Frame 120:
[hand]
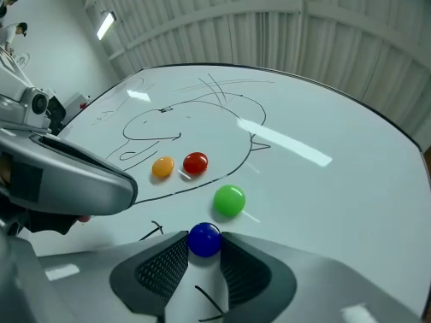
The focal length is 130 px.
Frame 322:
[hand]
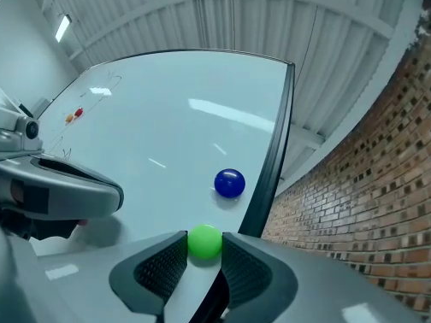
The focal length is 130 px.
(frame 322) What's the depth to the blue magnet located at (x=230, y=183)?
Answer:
11.7 cm.
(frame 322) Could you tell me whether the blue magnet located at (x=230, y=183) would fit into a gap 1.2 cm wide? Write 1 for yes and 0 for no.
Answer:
0
